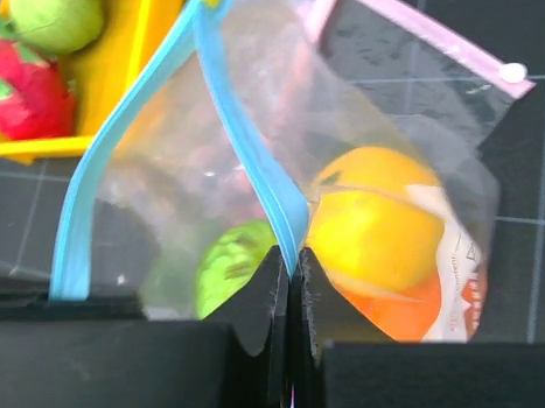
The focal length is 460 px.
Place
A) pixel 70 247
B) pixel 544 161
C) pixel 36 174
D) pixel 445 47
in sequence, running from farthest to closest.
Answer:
pixel 36 174 → pixel 445 47 → pixel 544 161 → pixel 70 247

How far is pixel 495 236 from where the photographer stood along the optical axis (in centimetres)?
31.1

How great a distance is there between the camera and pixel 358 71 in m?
0.388

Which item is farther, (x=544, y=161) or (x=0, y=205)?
(x=0, y=205)

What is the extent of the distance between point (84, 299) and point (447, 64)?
30.8 centimetres

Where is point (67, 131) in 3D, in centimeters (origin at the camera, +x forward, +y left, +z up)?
(52.0, 22.8, 8.1)

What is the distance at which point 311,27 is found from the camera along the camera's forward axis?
1.331 ft

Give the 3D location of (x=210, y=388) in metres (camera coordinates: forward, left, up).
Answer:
(0.034, 0.005, -0.014)

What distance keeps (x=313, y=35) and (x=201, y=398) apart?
40.7 centimetres

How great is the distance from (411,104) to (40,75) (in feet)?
1.238

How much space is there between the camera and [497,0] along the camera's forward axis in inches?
13.65

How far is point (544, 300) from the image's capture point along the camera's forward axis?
28.9 cm

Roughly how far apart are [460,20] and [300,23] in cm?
13.6

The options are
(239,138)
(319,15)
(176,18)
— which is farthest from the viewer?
(176,18)

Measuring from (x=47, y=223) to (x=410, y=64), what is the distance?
0.423 m

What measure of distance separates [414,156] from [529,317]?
13.7cm

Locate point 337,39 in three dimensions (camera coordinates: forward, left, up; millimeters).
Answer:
(404, -59, 147)

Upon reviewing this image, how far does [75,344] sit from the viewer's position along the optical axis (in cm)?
3.4

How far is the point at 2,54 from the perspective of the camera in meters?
0.477

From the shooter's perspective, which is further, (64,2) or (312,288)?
(64,2)

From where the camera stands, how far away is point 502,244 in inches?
12.14

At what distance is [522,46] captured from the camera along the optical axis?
1.084ft

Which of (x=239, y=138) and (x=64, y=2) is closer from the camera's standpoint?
(x=239, y=138)
